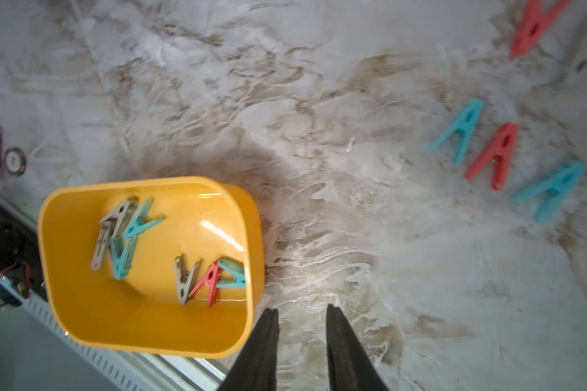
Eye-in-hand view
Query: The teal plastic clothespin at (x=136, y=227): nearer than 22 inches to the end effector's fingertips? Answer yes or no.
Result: yes
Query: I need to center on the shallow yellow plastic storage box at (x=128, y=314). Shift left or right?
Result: left
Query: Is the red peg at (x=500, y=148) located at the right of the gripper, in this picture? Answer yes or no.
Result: yes
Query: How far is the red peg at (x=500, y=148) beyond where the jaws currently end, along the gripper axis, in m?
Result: 0.130 metres
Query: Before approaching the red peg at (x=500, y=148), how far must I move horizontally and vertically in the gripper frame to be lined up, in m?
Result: right by 0.174 metres, then up by 0.035 metres
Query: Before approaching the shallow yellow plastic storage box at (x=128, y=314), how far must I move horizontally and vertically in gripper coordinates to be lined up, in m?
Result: left by 0.225 metres, then down by 0.165 metres
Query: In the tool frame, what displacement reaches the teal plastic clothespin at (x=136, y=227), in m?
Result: left by 0.211 metres, then down by 0.069 metres, then forward by 0.165 metres
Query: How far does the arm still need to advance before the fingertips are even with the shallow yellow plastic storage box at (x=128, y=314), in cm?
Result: 12.2 centimetres
